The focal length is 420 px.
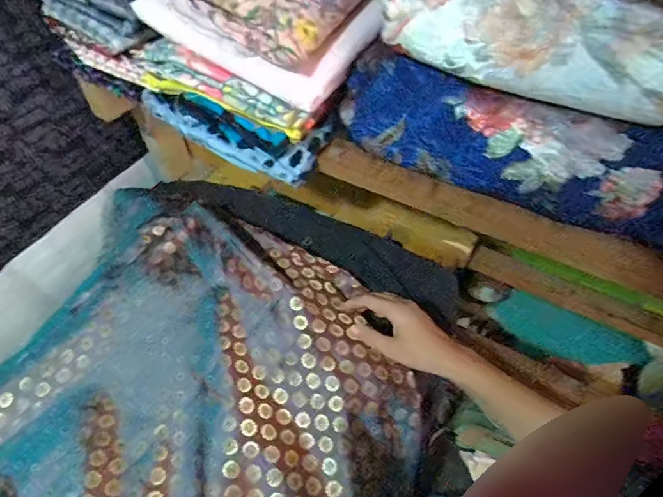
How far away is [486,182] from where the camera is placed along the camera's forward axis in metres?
0.375

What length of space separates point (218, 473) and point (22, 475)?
0.207 meters

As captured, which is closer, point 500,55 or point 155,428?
point 500,55

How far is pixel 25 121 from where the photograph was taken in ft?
1.947

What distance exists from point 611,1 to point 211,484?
0.509m

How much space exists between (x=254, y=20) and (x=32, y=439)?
48.7 cm

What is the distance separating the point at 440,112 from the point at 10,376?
561mm

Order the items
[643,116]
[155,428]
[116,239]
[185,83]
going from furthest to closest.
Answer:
[116,239]
[155,428]
[185,83]
[643,116]

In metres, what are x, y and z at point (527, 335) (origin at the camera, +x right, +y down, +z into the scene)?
(0.372, 0.166, 0.827)

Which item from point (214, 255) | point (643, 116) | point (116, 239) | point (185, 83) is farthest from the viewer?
point (116, 239)

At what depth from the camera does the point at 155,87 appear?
1.397ft

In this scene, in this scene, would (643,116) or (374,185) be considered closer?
(643,116)

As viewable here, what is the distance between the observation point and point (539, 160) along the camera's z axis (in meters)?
0.346

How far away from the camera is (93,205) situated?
74.3 cm

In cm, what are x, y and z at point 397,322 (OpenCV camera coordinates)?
(6.9, 7.9, 45.4)

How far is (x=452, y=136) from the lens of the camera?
0.365 m

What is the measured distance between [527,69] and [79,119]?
0.657 metres

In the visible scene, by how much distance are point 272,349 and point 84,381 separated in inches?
9.04

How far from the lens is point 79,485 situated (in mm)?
403

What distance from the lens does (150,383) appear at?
482 millimetres

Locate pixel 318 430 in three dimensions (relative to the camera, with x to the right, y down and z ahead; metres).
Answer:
(-0.015, 0.195, 0.448)

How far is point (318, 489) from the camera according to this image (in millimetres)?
426

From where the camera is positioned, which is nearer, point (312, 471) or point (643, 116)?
point (643, 116)
